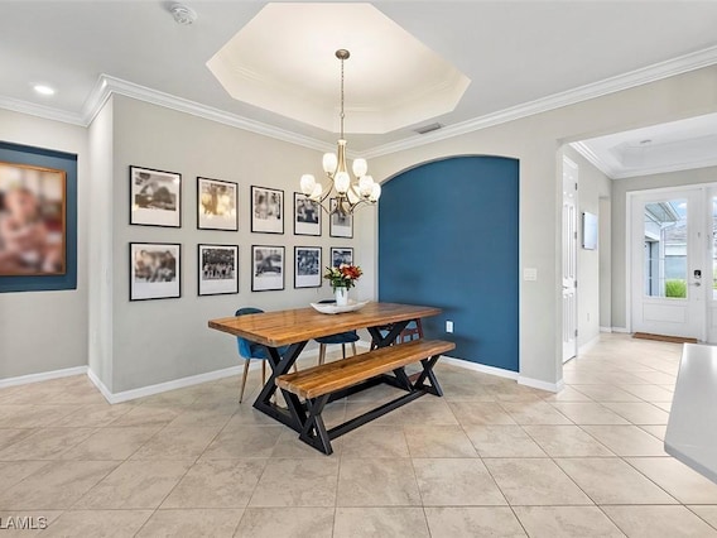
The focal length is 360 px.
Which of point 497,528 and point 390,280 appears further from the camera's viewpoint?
point 390,280

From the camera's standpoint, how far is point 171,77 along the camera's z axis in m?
3.02

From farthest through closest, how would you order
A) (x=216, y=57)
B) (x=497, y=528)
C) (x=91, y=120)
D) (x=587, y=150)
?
1. (x=587, y=150)
2. (x=91, y=120)
3. (x=216, y=57)
4. (x=497, y=528)

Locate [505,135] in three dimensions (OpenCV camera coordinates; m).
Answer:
(1.53, -1.39, 3.68)

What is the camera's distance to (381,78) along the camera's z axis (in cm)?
353

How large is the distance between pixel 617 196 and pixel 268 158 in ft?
18.9

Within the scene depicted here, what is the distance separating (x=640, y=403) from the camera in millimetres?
3035

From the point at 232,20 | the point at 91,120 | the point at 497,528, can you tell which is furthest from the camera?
the point at 91,120

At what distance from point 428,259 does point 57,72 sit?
399cm

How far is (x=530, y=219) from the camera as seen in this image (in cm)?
351

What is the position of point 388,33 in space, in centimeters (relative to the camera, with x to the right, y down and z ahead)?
(24, -184, 278)

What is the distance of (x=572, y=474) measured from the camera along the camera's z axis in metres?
2.04

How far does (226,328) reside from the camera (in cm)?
261

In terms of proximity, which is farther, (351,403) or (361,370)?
(351,403)

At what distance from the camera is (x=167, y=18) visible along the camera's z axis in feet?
7.56

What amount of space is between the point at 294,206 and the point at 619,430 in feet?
12.4

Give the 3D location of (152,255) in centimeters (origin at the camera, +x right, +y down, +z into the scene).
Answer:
(-189, -12, 329)

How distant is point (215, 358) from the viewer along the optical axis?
3724mm

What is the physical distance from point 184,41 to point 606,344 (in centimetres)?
621

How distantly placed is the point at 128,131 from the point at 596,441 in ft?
14.5

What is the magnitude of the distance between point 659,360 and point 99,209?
650 centimetres

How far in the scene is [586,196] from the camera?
501 cm

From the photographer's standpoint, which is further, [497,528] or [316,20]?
[316,20]
